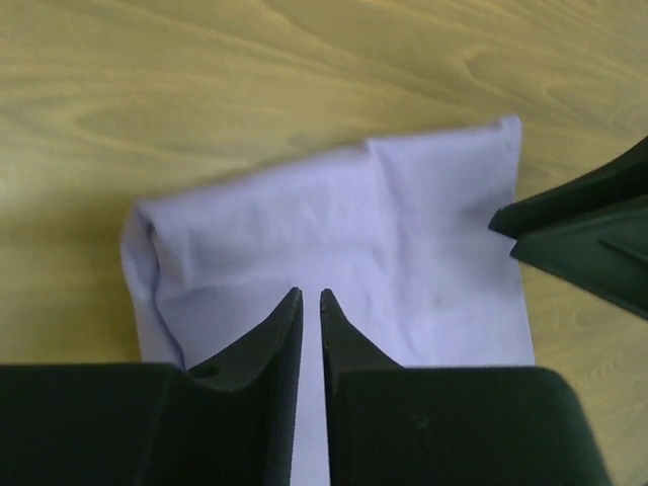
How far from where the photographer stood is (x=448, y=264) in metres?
0.272

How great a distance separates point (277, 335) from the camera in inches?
3.85

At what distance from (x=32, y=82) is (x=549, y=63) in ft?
1.213

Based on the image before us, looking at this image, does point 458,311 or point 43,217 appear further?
point 458,311

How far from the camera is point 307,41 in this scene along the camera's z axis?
0.685 ft

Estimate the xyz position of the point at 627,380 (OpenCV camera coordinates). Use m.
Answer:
(0.364, 0.160, 0.475)

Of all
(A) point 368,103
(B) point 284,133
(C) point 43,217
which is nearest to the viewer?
(C) point 43,217

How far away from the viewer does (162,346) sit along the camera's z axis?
17.4 cm

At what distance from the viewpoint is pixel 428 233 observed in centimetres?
26.2

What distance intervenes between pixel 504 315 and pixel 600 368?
219mm

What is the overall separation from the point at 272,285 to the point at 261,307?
0.012m

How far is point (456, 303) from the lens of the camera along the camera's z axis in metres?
0.280

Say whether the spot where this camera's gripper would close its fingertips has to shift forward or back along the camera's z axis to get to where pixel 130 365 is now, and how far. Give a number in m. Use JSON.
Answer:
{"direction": "back", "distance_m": 0.115}

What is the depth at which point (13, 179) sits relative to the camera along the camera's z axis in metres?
0.146

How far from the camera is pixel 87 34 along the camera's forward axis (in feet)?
0.510

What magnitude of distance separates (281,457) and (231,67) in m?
0.169

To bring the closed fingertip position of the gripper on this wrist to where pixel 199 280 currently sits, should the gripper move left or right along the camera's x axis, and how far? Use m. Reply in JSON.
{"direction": "left", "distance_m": 0.051}

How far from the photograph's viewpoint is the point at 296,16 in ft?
0.670

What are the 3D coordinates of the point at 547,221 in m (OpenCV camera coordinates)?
(0.116, -0.014, 0.207)

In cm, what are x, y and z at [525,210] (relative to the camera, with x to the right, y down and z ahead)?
(10.4, -2.0, 20.6)

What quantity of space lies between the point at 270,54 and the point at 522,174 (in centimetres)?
23.2

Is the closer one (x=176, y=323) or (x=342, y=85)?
(x=176, y=323)

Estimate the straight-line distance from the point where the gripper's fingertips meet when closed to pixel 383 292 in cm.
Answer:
10.3

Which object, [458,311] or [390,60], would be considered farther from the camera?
[458,311]

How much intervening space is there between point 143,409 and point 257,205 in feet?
0.535

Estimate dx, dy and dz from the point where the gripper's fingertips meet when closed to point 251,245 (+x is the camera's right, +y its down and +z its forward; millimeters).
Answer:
(-30, -20, 43)

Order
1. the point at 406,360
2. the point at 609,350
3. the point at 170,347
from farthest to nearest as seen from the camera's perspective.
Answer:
the point at 609,350 → the point at 406,360 → the point at 170,347
